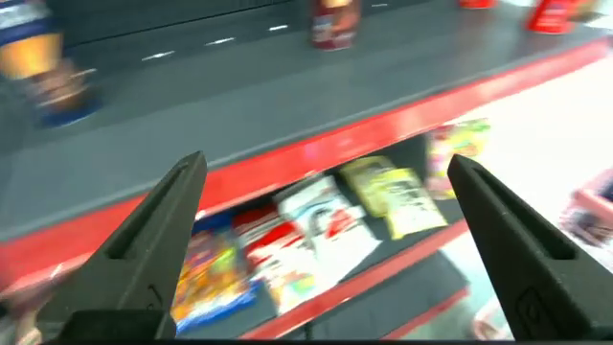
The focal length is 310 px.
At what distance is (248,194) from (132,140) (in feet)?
0.524

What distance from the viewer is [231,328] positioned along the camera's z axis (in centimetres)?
61.0

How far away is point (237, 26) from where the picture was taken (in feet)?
1.784

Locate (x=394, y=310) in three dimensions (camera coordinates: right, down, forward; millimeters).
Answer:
(283, 425, 1009)

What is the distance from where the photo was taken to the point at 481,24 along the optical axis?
1.837 feet

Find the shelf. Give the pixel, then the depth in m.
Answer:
(286, 105), 0.402 m

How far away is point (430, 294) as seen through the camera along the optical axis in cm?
104.1

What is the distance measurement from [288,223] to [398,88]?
0.422 meters

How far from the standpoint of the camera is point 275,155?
34.1 cm

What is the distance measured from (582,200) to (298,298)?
22.06 inches

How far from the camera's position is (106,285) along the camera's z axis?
0.233 feet

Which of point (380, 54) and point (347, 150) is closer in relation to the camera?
point (347, 150)

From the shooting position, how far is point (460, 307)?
111.0 cm

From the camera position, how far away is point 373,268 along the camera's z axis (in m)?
0.699

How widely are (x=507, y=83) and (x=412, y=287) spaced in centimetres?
79.6

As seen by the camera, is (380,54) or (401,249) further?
(401,249)

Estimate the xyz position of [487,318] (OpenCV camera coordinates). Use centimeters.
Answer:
(57.1, 44.0, 98.6)

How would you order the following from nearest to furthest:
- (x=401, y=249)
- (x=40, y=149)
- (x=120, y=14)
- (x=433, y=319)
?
(x=40, y=149), (x=120, y=14), (x=401, y=249), (x=433, y=319)
